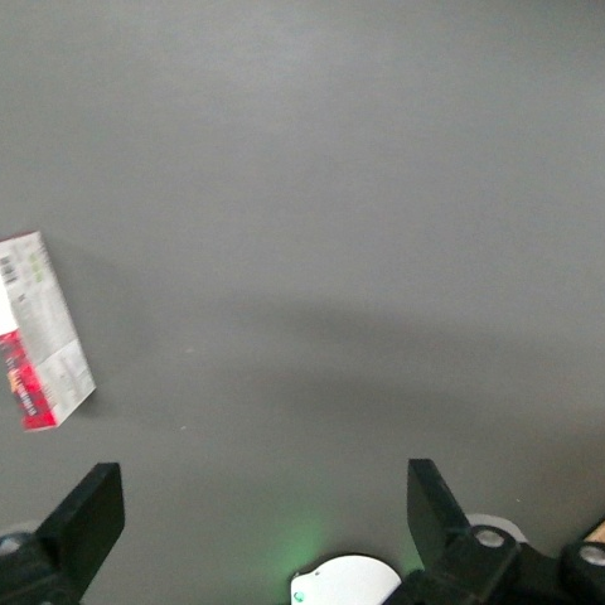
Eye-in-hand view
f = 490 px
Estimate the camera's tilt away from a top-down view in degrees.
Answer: 16
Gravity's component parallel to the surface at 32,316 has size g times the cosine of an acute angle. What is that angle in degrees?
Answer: 1
